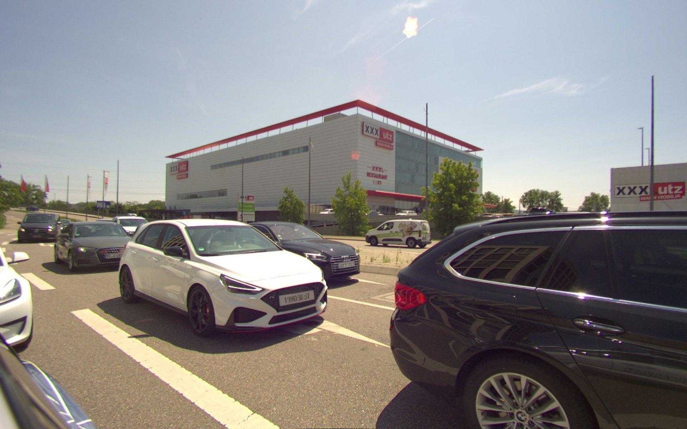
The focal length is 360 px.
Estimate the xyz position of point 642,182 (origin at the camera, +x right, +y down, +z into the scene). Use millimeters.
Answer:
(24632, -2381, 28866)

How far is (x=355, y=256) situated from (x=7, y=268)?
227 inches

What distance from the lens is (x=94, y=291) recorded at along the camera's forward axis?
735 cm

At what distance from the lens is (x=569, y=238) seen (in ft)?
6.64

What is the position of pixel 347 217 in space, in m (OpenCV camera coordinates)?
(1.16, 0.44, 42.15)

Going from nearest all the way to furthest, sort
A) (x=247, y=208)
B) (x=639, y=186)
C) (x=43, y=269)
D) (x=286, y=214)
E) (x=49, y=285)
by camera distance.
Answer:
1. (x=49, y=285)
2. (x=43, y=269)
3. (x=639, y=186)
4. (x=286, y=214)
5. (x=247, y=208)

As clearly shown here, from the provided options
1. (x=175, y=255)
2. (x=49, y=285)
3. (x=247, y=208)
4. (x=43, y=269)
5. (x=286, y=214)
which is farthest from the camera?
(x=247, y=208)

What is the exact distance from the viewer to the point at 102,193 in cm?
7428

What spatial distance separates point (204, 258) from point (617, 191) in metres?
35.9

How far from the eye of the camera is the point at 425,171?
30502 mm

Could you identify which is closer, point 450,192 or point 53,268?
point 53,268

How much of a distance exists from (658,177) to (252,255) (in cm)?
3534

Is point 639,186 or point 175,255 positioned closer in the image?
point 175,255

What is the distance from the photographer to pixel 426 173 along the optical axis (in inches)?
1204

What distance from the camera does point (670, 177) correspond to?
27657 millimetres

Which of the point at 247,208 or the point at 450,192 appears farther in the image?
the point at 247,208

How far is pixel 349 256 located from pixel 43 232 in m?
23.2

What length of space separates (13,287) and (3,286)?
0.13 meters

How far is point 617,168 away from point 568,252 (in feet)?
118

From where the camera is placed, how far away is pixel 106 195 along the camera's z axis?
2904 inches

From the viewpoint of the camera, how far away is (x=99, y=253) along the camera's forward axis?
32.5 ft

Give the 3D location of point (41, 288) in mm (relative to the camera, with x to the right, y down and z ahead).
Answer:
(-6382, 1569, 7689)

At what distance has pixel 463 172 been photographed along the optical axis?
112ft
